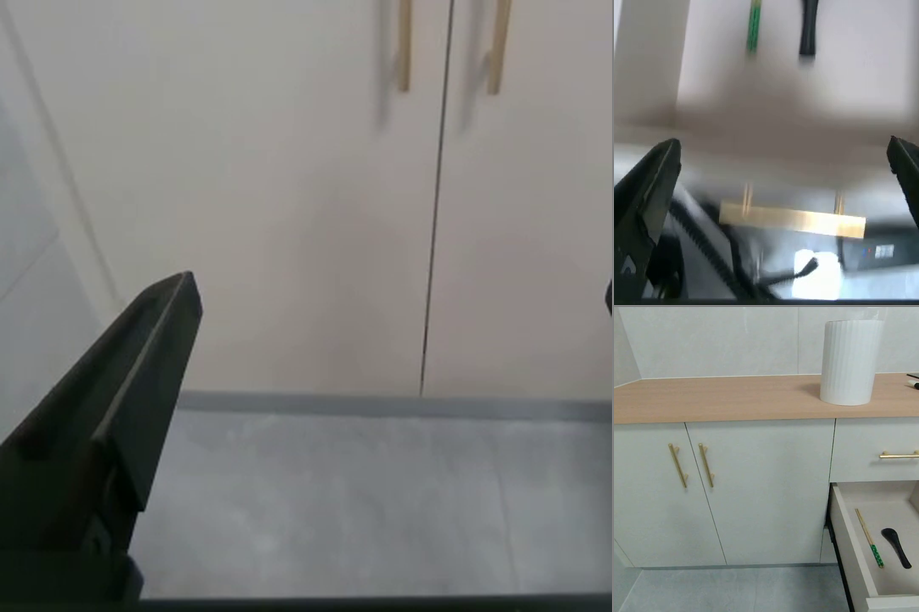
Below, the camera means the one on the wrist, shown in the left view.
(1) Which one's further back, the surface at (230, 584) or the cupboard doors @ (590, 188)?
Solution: surface at (230, 584)
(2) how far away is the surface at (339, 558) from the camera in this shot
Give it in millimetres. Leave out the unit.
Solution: 771
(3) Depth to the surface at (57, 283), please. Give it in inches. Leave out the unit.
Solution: 27.4
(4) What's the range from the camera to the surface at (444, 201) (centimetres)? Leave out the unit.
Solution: 60.0
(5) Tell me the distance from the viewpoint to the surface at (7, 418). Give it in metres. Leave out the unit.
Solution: 0.613
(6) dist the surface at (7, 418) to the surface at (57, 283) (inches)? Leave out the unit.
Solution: 6.6
